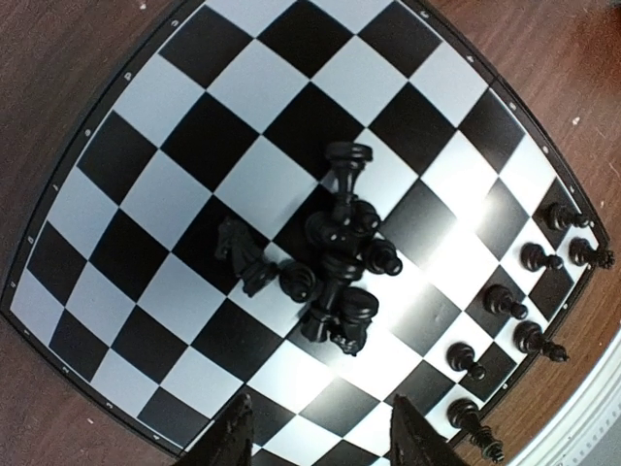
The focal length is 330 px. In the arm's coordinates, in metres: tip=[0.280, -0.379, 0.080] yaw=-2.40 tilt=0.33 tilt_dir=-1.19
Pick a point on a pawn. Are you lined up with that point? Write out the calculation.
Pawn: at (534, 256)
Spot straight below the gripper: (309, 344)
Offset right in the image ≈ 0.118 m
Offset up in the image ≈ 0.040 m
Image right, in the arm's axes = (cos(yaw), sin(yaw)) = (cos(-2.40), sin(-2.40)) = (-0.737, -0.675)
Image up, in the arm's axes = (-sin(yaw), cos(yaw)) = (0.675, -0.737)
Move = offset right × image right + offset up × image up = 0.118 × (-0.737, -0.675) + 0.040 × (0.675, -0.737) = (-0.060, -0.109) m
Target = tip + move = (0.280, -0.379) + (-0.060, -0.109) = (0.220, -0.488) m
Length of the move = √((-0.060)² + (-0.109)²) = 0.124 m
Lined up (within 0.02 m)? 0.124 ≥ 0.02, so no
